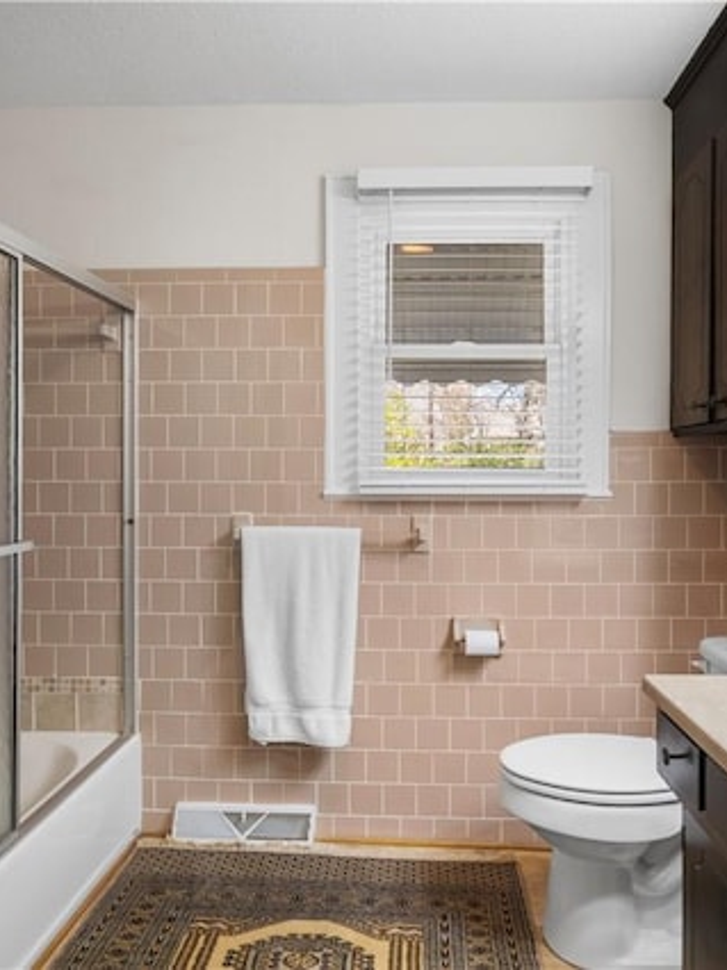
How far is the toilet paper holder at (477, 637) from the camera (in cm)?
221.3
